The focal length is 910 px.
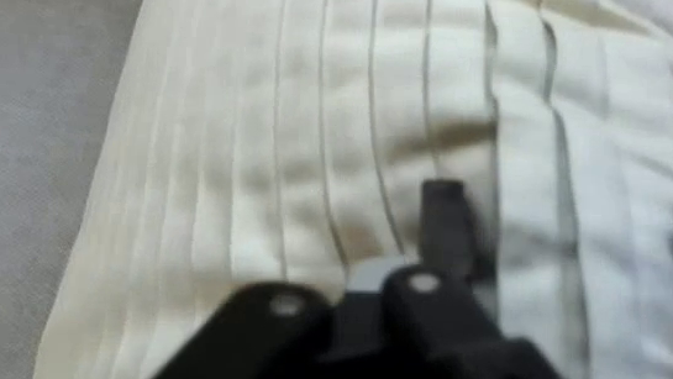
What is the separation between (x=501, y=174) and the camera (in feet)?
0.505

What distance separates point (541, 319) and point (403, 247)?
0.087 ft

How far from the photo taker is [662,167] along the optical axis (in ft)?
0.538

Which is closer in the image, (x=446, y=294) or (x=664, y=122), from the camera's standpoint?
(x=446, y=294)

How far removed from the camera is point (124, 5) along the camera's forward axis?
452mm

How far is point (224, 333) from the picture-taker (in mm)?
114

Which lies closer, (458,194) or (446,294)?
(446,294)

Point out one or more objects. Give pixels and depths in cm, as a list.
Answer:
- pleated cream-white square pillow (379,69): 16.7 cm

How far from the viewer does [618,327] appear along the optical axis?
0.489 ft

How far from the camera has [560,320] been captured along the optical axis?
148 mm

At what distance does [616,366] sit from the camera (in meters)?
0.147

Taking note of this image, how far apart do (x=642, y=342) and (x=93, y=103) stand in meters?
0.339

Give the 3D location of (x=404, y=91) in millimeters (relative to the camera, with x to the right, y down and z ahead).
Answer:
(12, -18, 163)

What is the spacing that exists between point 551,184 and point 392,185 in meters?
0.028

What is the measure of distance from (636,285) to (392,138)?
0.050 metres

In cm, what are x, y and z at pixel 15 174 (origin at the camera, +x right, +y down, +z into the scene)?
(-14.5, -0.7, 42.7)

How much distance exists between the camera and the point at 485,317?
0.116m
